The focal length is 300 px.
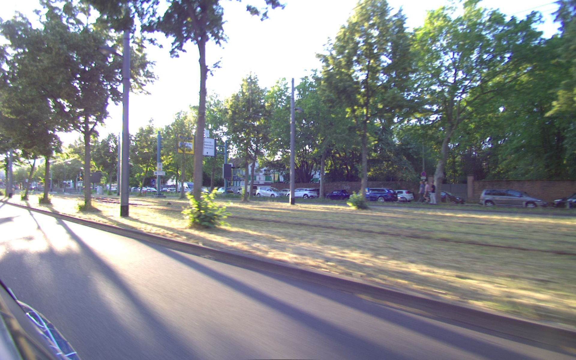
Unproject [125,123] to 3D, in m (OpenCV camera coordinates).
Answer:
(-6.53, -2.25, 12.39)

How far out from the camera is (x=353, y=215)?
13.8m

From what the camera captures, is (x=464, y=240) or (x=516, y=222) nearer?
(x=464, y=240)

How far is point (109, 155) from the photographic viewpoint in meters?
41.9

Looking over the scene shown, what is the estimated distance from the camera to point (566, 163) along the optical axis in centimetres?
3039

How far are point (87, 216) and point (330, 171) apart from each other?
40.4 metres

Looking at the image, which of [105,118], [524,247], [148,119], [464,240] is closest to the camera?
[524,247]

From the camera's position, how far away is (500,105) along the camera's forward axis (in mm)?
30566

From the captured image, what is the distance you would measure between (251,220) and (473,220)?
913cm

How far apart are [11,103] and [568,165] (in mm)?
42318

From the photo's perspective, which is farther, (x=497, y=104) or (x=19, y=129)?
(x=497, y=104)

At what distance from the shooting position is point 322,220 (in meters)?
11.9

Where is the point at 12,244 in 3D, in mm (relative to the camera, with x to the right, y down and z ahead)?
(-6815, 1598, 7521)

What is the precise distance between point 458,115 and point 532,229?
18.3m

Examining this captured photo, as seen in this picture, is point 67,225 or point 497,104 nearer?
point 67,225

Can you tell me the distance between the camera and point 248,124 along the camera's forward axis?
20918 mm

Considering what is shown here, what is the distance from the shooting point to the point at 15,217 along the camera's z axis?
14.2m

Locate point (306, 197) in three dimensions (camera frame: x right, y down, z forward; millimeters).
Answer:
(2805, 2208, 36155)

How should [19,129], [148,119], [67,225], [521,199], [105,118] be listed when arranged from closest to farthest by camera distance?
1. [67,225]
2. [105,118]
3. [19,129]
4. [521,199]
5. [148,119]

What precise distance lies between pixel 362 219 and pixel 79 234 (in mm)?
10002

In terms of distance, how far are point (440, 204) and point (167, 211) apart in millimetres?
19335

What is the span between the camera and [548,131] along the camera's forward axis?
99.0 feet

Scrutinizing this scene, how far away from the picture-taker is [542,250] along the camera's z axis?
636 cm
